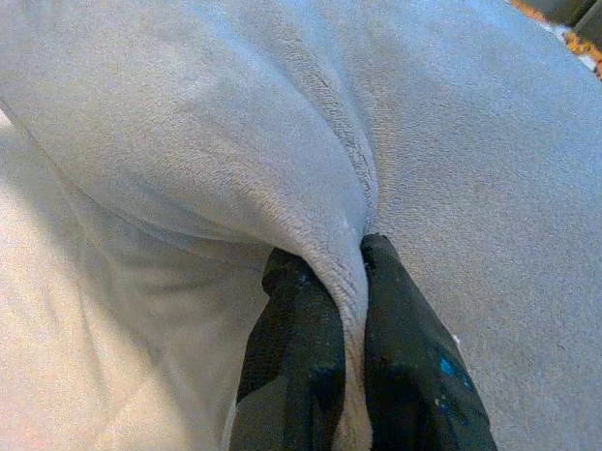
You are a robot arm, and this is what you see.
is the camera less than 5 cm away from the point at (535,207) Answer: no
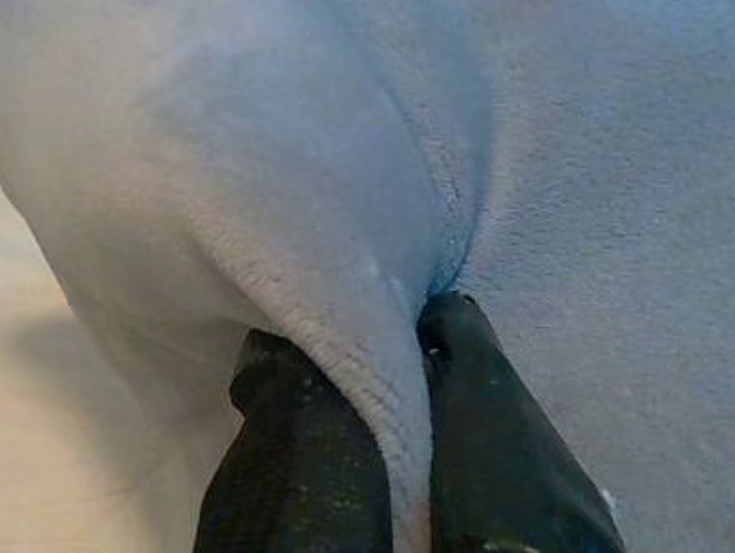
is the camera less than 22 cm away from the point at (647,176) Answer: yes
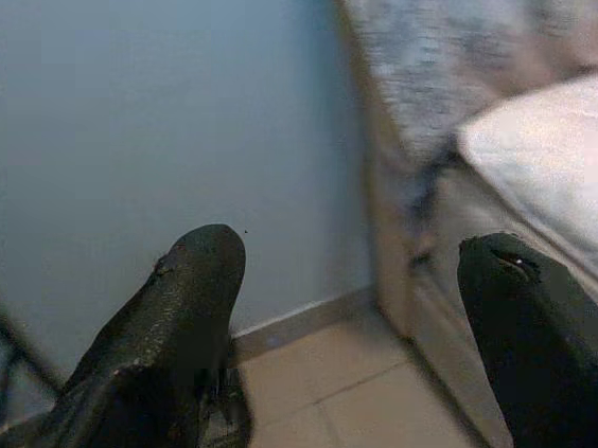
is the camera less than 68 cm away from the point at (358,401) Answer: no
